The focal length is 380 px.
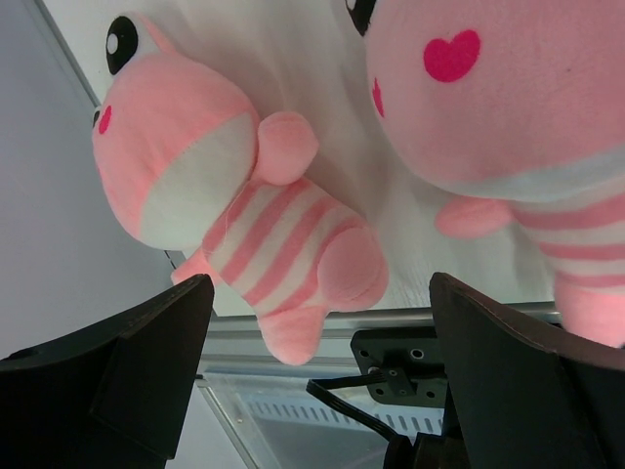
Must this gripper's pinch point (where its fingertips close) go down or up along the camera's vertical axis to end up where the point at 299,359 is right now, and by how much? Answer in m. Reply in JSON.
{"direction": "down", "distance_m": 0.050}

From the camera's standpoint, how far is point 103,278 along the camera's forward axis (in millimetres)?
340

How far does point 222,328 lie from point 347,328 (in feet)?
0.418

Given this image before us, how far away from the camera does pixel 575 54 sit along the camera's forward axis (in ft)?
0.302

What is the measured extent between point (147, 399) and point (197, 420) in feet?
1.202

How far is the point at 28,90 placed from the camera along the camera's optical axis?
0.974ft

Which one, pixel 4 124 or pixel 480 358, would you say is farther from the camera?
pixel 4 124

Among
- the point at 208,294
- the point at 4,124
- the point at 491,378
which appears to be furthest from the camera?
the point at 4,124

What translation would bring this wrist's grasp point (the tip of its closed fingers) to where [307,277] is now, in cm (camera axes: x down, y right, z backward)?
(0.3, -0.6, -4.9)

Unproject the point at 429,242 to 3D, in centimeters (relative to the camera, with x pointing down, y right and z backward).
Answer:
(0.5, 6.8, -23.2)

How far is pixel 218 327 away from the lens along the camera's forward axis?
0.356 meters

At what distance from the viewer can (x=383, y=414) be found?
32.3cm

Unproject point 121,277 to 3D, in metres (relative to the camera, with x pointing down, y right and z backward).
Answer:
(0.040, -0.183, -0.354)

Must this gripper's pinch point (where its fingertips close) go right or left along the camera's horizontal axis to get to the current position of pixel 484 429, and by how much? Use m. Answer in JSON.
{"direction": "right", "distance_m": 0.043}

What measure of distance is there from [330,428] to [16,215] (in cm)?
32.4

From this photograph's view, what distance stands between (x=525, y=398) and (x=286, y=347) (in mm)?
148

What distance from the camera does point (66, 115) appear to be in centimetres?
31.7

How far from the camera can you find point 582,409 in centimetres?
6.2

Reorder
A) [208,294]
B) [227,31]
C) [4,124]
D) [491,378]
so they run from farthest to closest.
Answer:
[4,124] > [227,31] > [208,294] > [491,378]

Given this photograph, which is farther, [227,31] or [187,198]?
[227,31]

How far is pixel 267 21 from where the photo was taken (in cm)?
20.2

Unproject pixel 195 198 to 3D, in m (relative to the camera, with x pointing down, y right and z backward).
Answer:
(-0.018, -0.059, -0.185)

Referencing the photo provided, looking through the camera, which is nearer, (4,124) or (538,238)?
(538,238)

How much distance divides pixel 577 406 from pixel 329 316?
0.237m

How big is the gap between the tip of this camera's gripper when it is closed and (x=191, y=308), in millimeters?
48

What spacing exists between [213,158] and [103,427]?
0.126 meters

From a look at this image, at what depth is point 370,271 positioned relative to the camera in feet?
0.576
